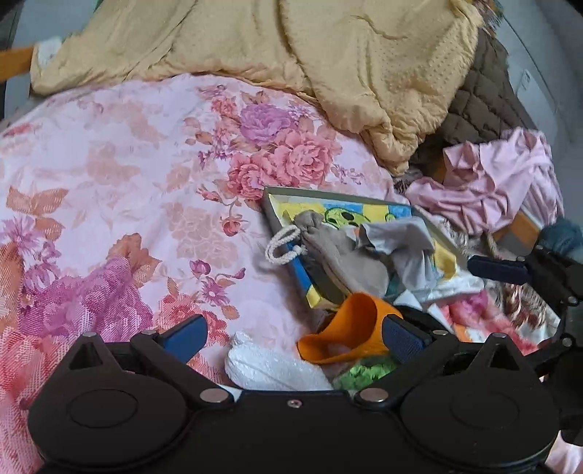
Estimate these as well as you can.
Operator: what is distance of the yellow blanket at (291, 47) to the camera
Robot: Approximately 0.596 m.
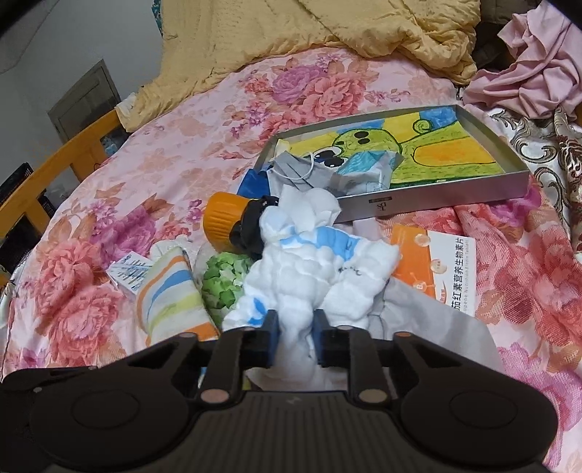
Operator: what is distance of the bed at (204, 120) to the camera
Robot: Approximately 0.569 m.
